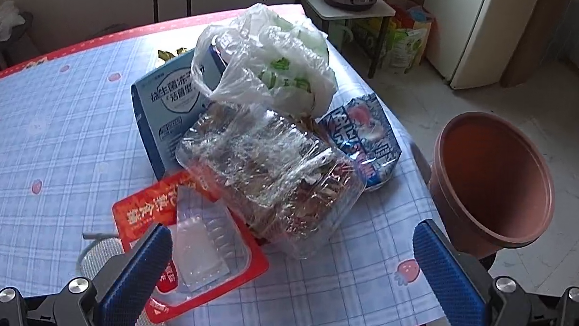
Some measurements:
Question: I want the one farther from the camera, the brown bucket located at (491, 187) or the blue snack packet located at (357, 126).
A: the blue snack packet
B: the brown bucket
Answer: B

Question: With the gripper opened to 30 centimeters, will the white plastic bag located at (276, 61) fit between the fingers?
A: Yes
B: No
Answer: A

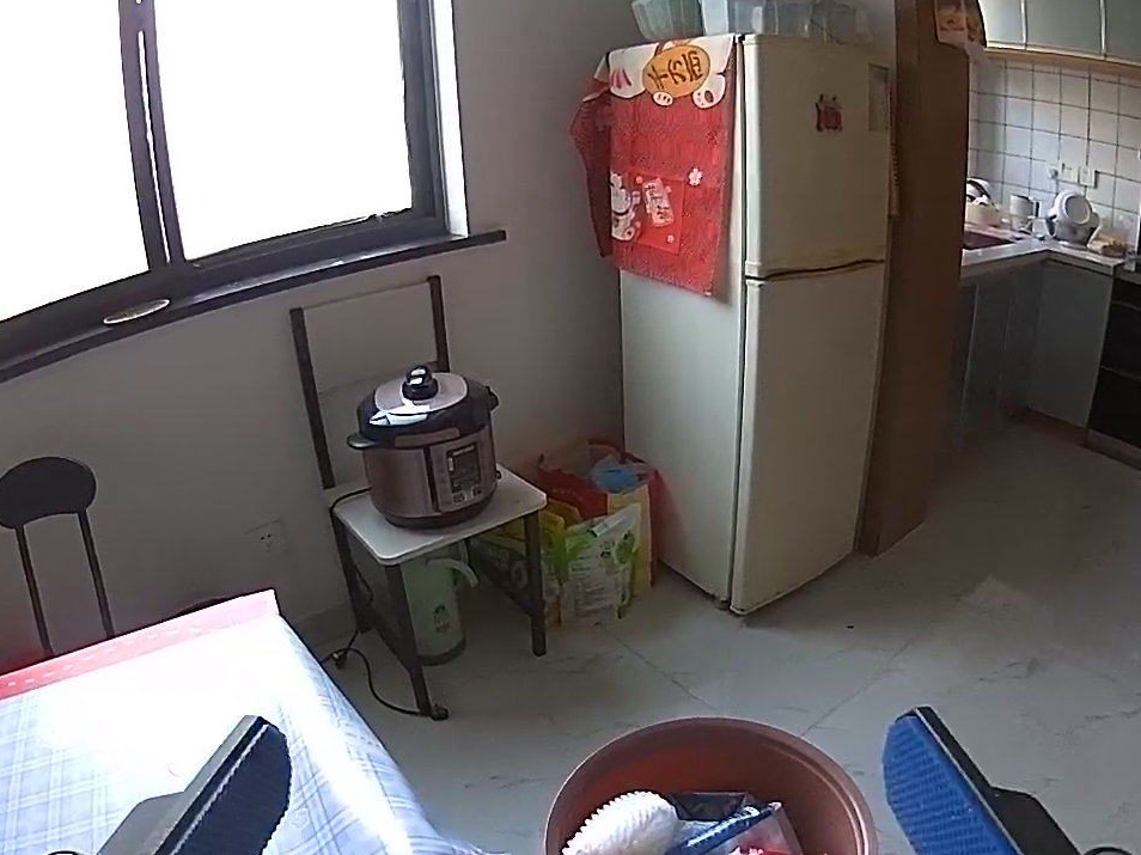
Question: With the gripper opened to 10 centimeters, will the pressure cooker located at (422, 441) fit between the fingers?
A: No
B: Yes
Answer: A

